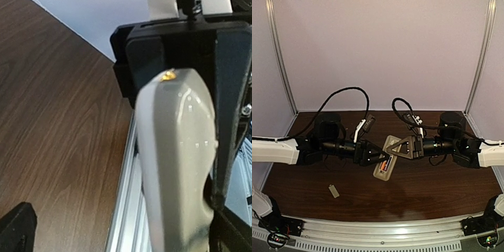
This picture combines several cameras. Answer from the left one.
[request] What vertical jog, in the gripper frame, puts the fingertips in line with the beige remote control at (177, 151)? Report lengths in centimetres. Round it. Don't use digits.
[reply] up by five centimetres
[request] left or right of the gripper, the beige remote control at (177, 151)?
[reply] right
